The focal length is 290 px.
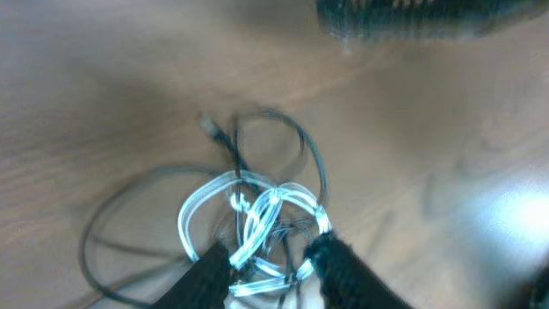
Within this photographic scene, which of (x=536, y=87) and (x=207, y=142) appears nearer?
(x=207, y=142)

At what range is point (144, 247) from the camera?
0.273 meters

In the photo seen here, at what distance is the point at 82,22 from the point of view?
307 mm

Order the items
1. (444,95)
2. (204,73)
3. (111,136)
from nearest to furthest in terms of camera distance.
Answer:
(111,136), (204,73), (444,95)

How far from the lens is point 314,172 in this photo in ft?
1.124

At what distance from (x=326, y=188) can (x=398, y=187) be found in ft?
0.344

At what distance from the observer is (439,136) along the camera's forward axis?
0.413 m

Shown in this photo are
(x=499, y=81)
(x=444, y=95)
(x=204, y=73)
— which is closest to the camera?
(x=204, y=73)

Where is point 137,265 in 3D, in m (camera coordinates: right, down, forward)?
(-0.128, 0.104, 0.267)

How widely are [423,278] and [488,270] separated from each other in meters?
0.111

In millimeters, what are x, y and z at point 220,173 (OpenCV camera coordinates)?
(-58, 20, 311)

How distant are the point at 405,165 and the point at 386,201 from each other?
0.061m

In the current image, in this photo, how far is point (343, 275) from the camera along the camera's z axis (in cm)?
6.8

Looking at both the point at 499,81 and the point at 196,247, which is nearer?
the point at 196,247

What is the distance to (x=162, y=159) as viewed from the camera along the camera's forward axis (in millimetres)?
296

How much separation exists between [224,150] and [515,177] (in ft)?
1.480

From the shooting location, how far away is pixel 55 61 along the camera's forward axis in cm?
29.0

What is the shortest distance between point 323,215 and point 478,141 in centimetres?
29.2

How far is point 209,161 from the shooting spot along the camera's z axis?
0.310 m

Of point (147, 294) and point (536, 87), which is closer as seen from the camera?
point (147, 294)

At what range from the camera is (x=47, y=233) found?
25.4cm

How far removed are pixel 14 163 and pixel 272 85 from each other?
27.0 cm

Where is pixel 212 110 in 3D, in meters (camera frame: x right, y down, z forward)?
(-0.071, -0.050, 0.325)
